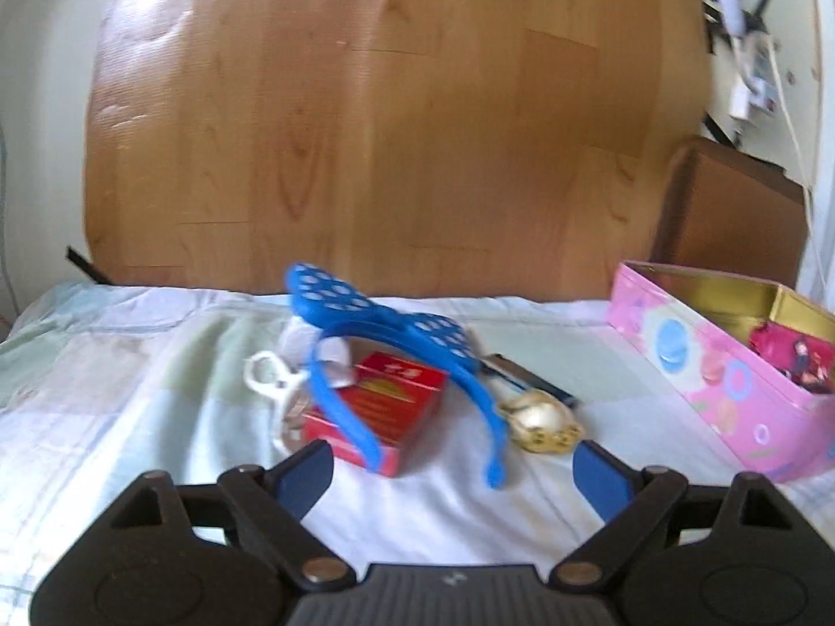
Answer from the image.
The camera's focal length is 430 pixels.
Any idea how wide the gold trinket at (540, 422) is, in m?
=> 0.039 m.
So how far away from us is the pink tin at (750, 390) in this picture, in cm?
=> 24.3 cm.
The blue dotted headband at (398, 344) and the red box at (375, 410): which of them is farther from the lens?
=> The blue dotted headband.
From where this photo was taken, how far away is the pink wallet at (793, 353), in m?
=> 0.335 m.
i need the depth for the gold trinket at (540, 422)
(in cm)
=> 24.0 cm.
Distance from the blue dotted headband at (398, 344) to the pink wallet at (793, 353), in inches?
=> 15.3 in.
